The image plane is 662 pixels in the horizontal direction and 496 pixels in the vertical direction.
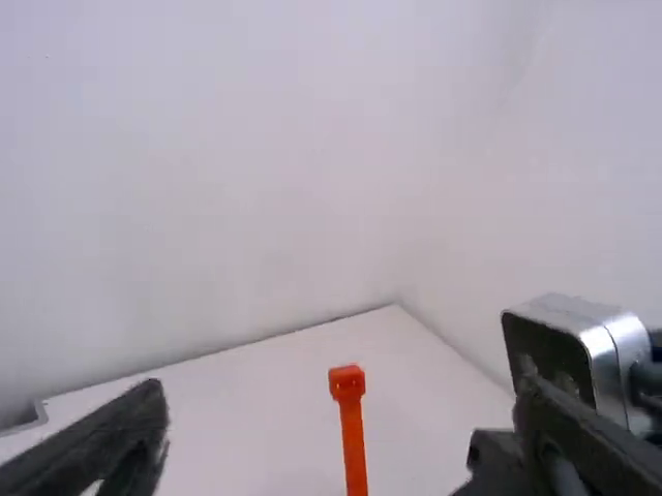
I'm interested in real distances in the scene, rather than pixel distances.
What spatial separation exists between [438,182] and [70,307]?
719 mm

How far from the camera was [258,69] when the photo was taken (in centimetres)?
44.1

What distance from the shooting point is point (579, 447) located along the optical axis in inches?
2.78

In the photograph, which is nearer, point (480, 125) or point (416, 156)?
point (416, 156)

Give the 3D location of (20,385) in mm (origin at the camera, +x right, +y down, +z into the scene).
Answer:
(-344, 144, 430)

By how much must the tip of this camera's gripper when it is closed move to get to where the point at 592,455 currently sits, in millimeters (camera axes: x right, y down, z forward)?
(42, 0, -28)

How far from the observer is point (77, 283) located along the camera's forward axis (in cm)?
41.9

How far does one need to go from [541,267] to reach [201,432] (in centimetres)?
71.4

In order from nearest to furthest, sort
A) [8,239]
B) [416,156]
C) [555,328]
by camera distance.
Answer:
[555,328] → [8,239] → [416,156]

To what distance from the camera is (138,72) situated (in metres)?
0.359

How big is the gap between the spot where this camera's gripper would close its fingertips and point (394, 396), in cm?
65.8

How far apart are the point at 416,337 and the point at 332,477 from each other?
1.585ft

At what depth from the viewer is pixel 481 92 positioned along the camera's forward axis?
822mm

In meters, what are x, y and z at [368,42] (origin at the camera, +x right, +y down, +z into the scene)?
(0.038, -0.279, 0.535)

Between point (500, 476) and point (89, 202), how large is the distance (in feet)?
1.329

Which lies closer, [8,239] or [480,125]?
[8,239]

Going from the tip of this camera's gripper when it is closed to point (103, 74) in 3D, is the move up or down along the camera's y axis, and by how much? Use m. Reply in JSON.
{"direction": "up", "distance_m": 0.186}

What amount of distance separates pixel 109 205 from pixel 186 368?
26.7 centimetres

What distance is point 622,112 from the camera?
0.740 meters

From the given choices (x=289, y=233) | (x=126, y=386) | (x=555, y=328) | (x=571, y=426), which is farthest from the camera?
(x=289, y=233)

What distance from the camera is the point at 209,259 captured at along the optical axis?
1.747 ft

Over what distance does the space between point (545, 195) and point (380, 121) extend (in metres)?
0.418

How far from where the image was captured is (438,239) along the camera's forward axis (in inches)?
38.74

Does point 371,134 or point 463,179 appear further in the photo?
point 463,179

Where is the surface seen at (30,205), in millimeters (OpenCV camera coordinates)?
(-272, -41, 352)

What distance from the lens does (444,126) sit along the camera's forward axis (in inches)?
31.03

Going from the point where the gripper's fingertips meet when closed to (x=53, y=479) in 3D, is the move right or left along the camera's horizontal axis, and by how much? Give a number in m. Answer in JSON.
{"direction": "left", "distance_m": 0.043}
